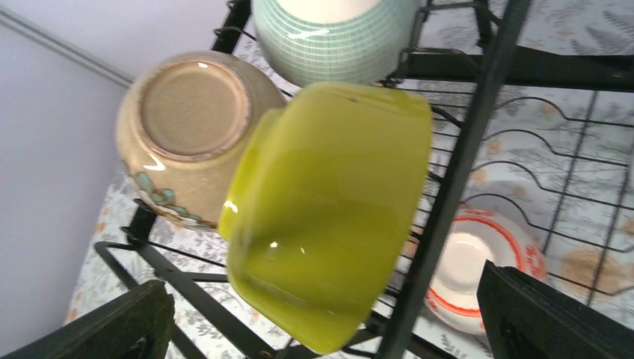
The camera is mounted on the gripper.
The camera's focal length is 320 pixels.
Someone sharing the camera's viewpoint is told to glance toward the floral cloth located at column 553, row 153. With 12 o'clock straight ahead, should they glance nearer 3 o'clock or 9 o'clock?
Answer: 3 o'clock
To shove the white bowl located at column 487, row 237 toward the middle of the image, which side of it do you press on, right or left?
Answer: right
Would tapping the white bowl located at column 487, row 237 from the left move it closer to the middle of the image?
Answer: no
